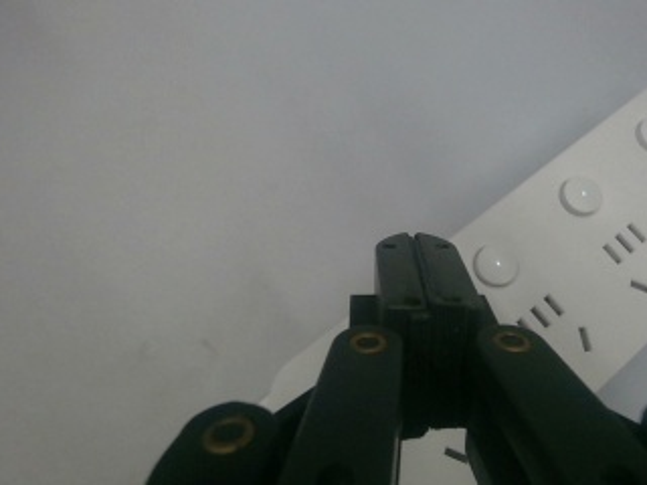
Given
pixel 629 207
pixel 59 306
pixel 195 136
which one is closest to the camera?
pixel 629 207

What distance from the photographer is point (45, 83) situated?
0.209 m

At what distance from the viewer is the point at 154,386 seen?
0.550 ft

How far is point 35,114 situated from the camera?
204 millimetres

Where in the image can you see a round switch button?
(496, 265)

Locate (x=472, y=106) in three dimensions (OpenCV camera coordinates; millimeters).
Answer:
(70, -64, 200)

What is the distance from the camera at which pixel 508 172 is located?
0.189 m

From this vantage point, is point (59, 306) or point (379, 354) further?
point (59, 306)

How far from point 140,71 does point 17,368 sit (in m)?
0.134

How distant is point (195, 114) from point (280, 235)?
70 mm

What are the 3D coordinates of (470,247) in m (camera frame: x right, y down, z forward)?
(0.050, 0.002, 0.146)

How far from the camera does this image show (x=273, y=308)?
0.573ft

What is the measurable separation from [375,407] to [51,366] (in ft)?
0.520

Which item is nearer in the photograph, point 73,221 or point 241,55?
point 73,221

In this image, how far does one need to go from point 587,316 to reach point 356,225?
3.62 inches

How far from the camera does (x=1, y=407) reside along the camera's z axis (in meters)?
0.167

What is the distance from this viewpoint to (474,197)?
0.610ft

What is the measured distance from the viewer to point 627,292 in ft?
0.456
